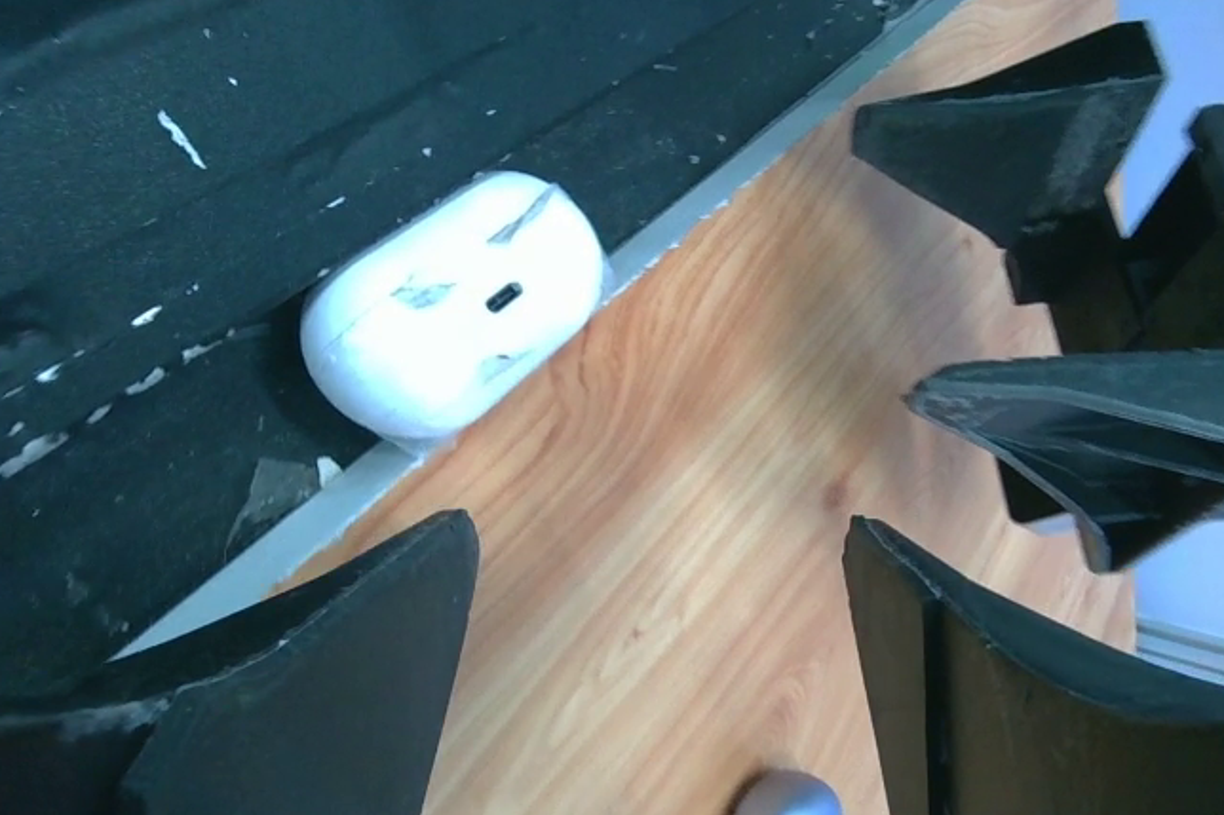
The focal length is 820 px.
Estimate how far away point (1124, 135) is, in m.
0.214
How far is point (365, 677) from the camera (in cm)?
10.0
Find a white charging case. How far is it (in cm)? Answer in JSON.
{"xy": [468, 295], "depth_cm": 15.3}
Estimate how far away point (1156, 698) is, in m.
0.063
